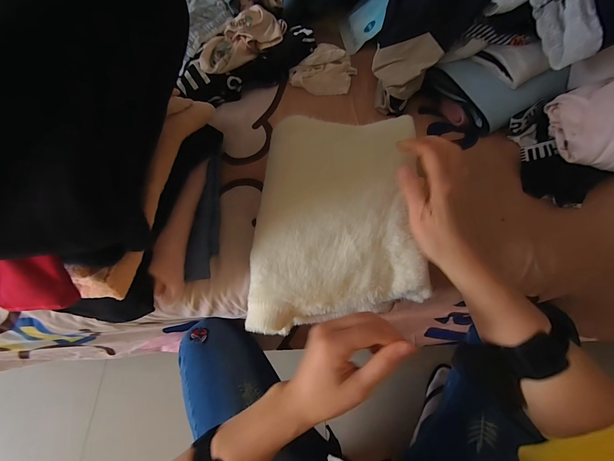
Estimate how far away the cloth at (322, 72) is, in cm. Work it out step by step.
Edges: (289, 71), (357, 71)
Real size ≈ 13.1 cm
Size in pixels = 357 - 289 = 68 px
Focal length ≈ 300 px
Distance from the camera = focal length · real size / size in pixels = 300 · 13.1 / 68 = 57.8 cm
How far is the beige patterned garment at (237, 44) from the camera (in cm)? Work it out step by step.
Edges: (201, 70), (281, 19)
Real size ≈ 18.6 cm
Size in pixels = √((281 - 201)² + (70 - 19)²) = 95 px
Distance from the camera = focal length · real size / size in pixels = 300 · 18.6 / 95 = 58.7 cm
